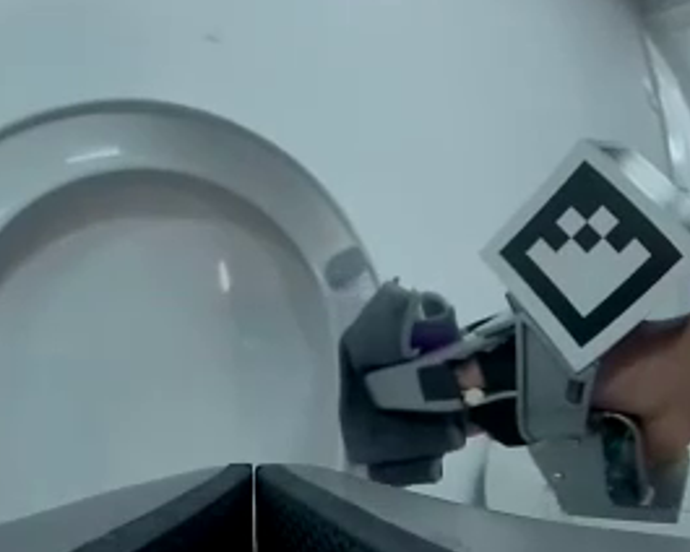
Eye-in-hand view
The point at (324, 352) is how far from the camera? 27.5 cm
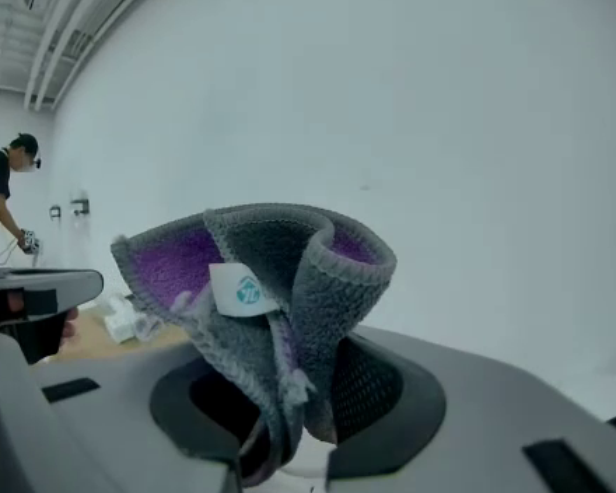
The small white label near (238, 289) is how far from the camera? 7.3 cm
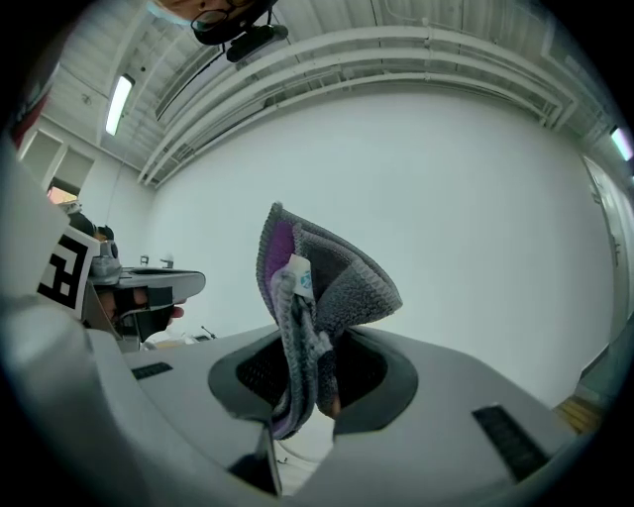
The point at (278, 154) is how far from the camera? 91.4 cm
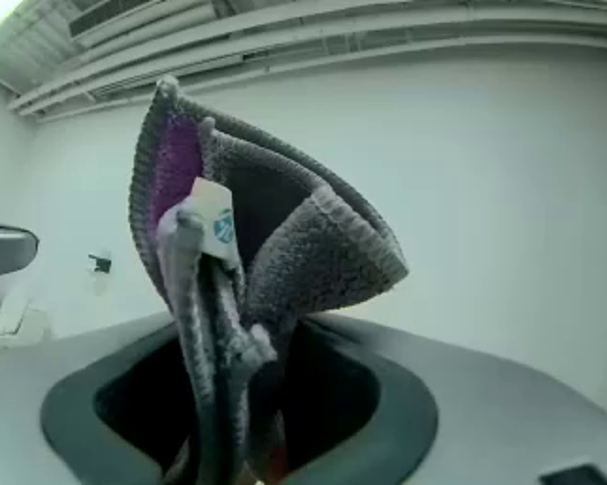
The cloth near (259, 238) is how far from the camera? 9.3 cm
